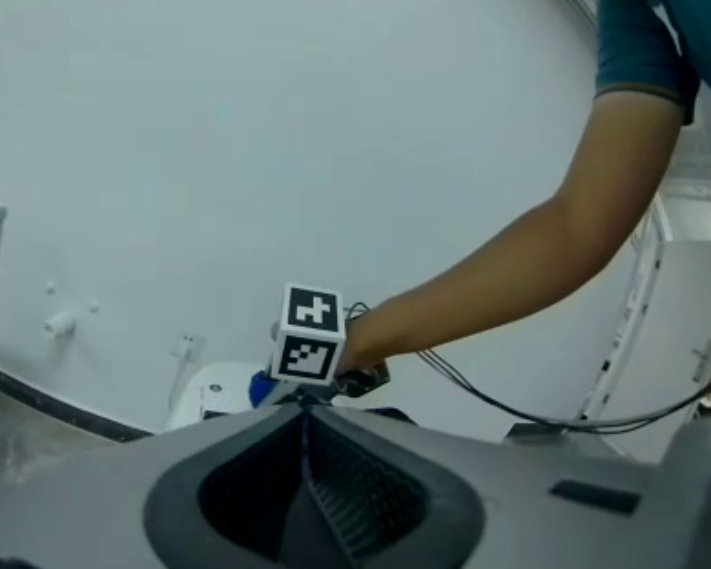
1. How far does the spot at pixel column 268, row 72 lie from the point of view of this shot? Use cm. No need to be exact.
56 centimetres
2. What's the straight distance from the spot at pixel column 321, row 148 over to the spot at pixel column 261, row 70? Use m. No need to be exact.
0.26 metres
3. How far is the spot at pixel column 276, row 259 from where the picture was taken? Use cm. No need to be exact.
68 centimetres
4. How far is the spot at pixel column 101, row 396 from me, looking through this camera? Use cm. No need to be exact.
58 centimetres
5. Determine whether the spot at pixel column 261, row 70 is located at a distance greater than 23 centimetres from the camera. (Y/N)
Y
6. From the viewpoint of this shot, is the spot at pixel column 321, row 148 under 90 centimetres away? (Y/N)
Y
